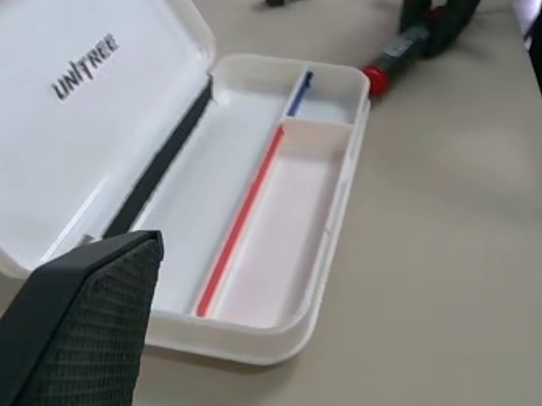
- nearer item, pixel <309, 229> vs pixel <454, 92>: Pixel <309, 229>
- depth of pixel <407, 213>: 27.6 centimetres
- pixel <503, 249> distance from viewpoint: 25.7 centimetres
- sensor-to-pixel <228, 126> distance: 32.7 centimetres
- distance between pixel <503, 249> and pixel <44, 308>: 22.4 centimetres
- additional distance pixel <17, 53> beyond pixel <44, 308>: 16.3 centimetres
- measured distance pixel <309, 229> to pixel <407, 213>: 4.8 centimetres
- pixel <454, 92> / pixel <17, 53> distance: 24.2 centimetres
